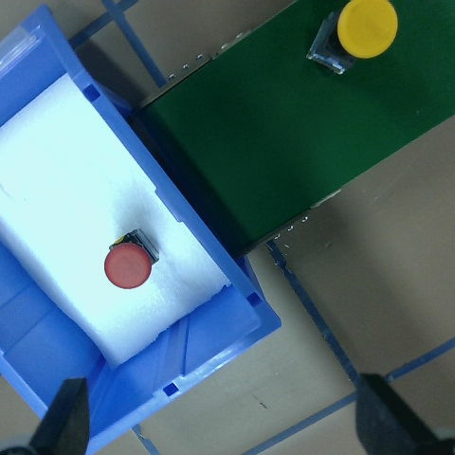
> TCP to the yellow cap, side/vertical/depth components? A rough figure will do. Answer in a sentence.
In the end effector's own frame, reaching the yellow cap takes a move of 0.11 meters right, 0.18 meters up and 0.15 meters forward.
